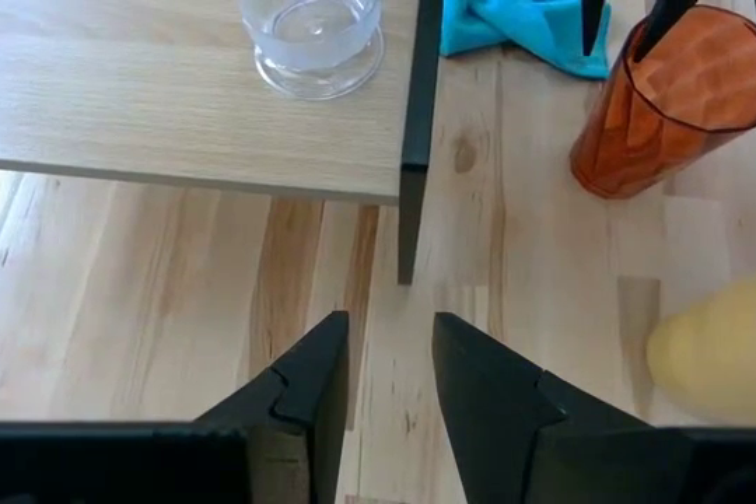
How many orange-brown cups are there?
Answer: Just one.
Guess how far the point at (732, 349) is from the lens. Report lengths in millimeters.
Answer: Approx. 234 mm.
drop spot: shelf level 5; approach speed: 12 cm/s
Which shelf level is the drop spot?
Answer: The drop spot is shelf level 5.
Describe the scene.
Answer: A black two-fingered gripper is above a wooden surface with a raised, light wood-topped platform at the upper left. A clear glass vessel sits on the platform, and a turquoise cloth-like item lies beside it. On the right are a translucent orange-brown cup with dark objects at its rim and a rounded yellow object.
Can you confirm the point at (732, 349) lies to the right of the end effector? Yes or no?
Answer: Yes.
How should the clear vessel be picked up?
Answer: Grip it gently by its sides and keep it upright, since it may be fragile.
